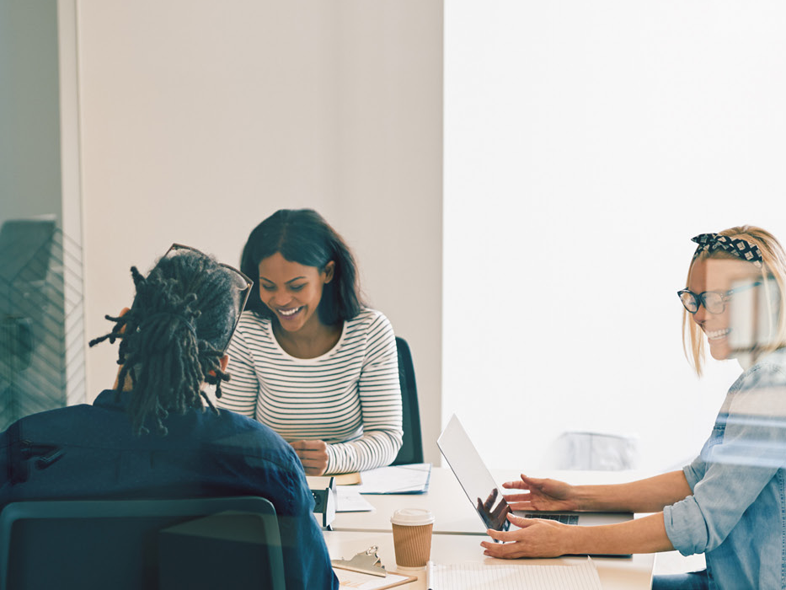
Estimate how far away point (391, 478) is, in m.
2.848
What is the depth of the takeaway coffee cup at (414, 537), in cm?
229.3
